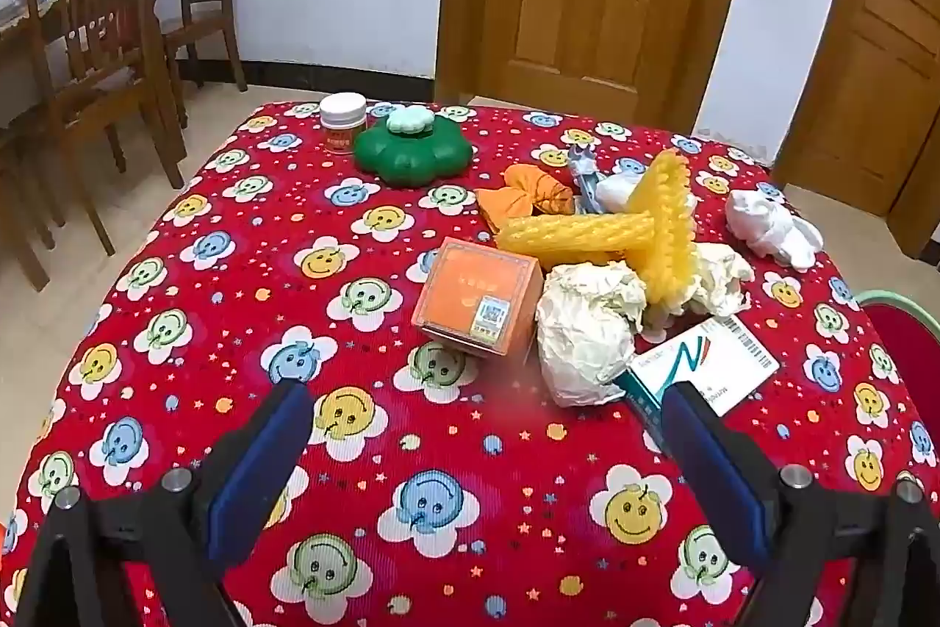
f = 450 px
In which direction, rightward or leftward from the camera, would a sideways sweep of the white wad bring it into contact with the crumpled paper ball? Leftward.
Passing an item from the spot of the crumpled paper ball to the spot of the white wad, which image direction does it move: left or right? Right.
